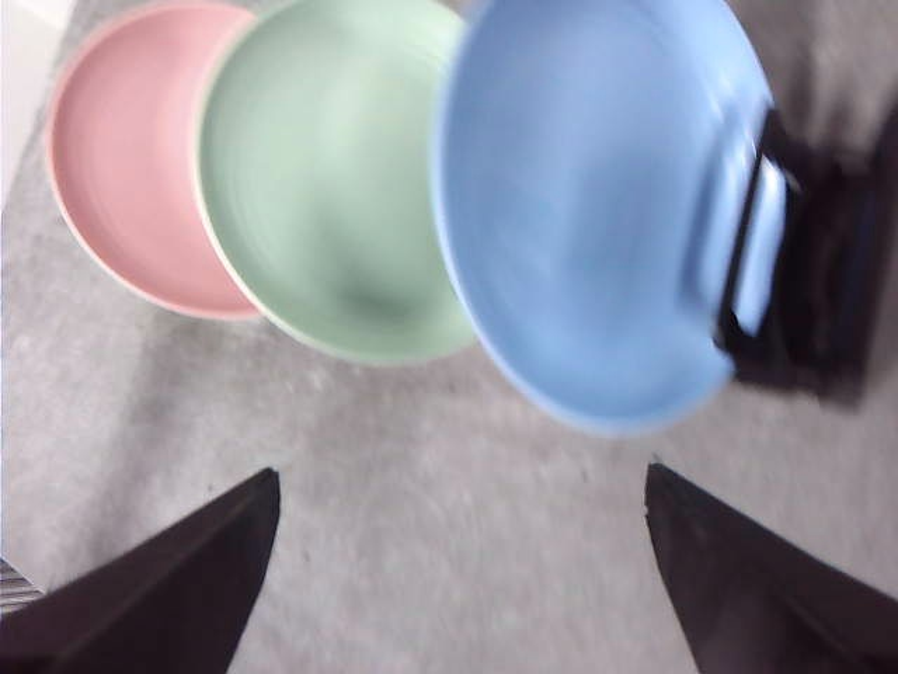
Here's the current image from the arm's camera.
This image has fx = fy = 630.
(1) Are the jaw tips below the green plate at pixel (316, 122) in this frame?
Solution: yes
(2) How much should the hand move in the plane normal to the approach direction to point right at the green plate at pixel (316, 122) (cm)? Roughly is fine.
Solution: left 8 cm; up 5 cm
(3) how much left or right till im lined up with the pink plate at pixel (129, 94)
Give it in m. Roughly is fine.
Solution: left 0.21 m
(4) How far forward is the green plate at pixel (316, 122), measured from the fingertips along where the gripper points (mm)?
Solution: 261 mm
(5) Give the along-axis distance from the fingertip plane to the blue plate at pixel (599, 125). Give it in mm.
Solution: 190 mm
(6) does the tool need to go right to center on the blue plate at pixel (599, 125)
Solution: yes
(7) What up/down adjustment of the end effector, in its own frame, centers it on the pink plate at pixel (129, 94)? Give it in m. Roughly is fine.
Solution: up 0.07 m
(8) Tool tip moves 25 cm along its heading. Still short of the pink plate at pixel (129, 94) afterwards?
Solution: yes
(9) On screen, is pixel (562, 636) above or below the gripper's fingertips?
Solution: below
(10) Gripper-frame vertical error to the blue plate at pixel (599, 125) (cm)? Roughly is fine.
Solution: up 6 cm
